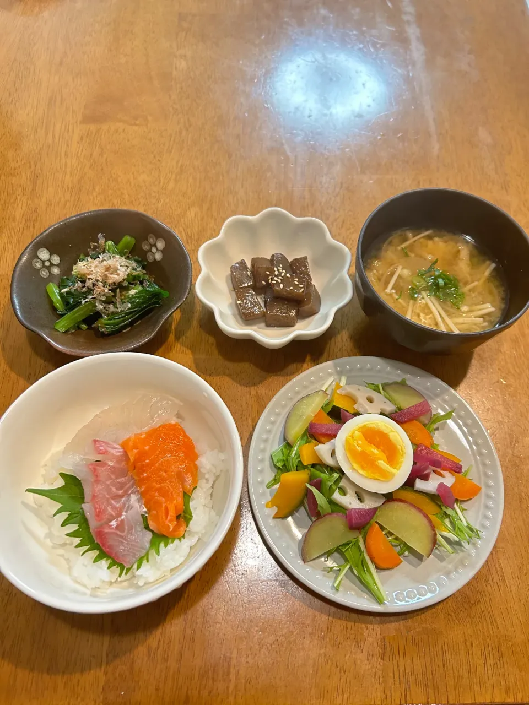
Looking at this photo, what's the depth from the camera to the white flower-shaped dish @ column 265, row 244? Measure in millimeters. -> around 438 mm
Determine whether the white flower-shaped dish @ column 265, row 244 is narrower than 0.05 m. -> no
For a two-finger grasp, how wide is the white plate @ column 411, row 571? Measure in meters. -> around 0.165 m
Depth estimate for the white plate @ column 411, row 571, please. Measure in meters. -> around 0.339 m
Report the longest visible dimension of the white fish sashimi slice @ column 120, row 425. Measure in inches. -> around 3.1 in
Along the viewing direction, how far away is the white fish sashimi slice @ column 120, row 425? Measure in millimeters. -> around 360 mm
